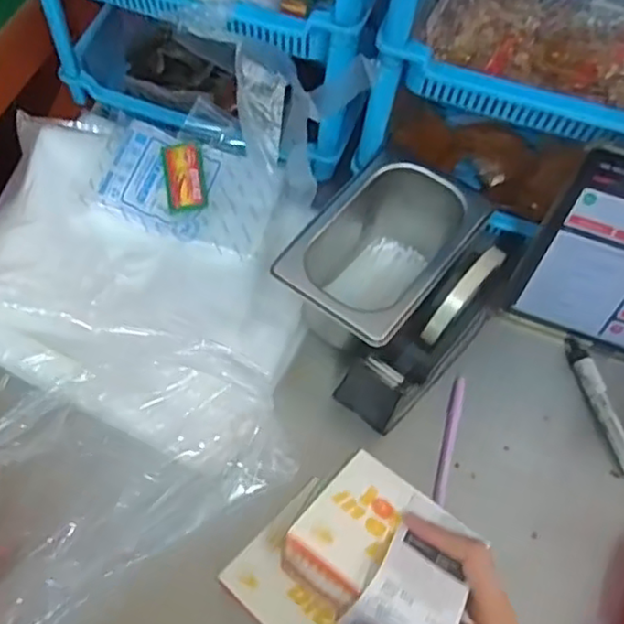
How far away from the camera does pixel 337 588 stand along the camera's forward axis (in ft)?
1.258

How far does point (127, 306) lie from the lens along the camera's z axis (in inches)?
22.49

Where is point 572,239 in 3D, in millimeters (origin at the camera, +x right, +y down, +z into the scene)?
(210, -56, 577)

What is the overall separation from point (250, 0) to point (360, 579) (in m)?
0.440

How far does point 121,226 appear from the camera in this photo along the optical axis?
608 mm

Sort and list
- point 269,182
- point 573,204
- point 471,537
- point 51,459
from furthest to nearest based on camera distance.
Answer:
point 269,182 > point 573,204 > point 51,459 > point 471,537

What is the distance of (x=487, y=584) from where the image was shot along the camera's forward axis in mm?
407

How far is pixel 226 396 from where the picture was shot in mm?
476

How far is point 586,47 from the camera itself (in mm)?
573

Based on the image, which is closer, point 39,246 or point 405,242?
point 39,246

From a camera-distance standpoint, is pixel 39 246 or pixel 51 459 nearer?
pixel 51 459

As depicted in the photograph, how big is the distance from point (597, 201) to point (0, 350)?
0.511 meters

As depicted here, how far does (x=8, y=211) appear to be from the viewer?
597mm

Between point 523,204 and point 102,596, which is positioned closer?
point 102,596

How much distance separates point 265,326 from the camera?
0.581 m

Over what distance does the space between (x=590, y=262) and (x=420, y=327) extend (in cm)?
15.5

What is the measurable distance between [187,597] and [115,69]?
0.577 metres

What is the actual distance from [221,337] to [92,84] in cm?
32.5

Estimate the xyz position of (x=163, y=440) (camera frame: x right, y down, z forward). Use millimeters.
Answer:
(-114, 98, 480)

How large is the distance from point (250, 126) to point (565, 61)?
0.255 m

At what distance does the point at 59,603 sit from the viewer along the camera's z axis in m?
0.420

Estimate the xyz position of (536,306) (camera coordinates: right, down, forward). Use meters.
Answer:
(0.197, -0.001, 0.615)

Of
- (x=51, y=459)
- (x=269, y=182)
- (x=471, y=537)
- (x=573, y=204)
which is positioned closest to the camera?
(x=471, y=537)
